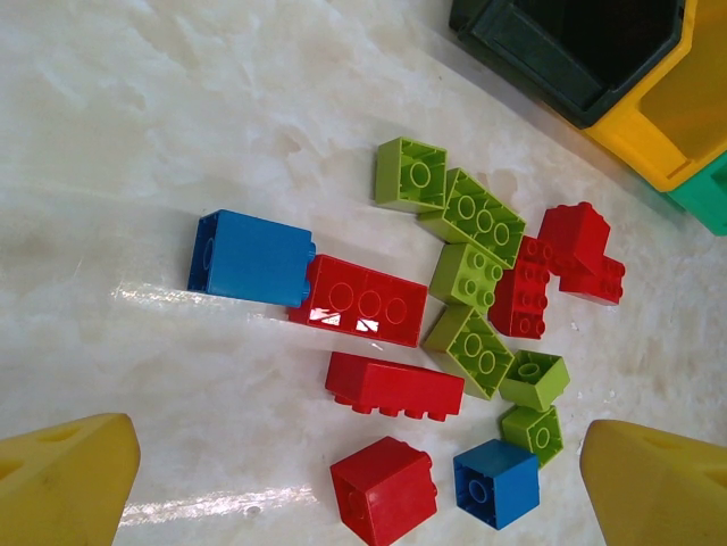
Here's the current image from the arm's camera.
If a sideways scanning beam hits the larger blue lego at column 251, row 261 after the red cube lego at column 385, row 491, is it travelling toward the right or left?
left

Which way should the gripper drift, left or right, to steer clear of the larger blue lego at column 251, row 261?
right

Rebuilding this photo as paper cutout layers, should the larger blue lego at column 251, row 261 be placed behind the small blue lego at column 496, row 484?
no

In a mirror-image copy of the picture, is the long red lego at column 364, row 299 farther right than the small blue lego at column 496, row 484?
yes

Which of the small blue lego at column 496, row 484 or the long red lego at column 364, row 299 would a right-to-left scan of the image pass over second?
the long red lego

